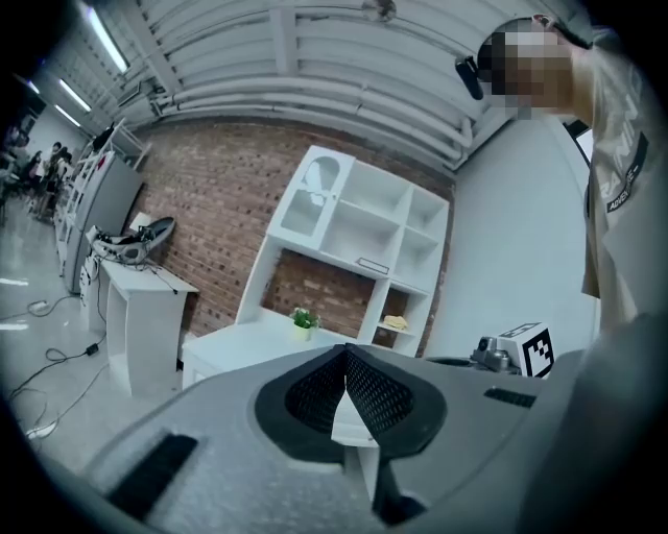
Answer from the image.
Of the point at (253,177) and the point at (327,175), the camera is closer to the point at (327,175).
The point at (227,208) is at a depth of 1.09 meters.
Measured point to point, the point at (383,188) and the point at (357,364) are 1.16 meters apart.
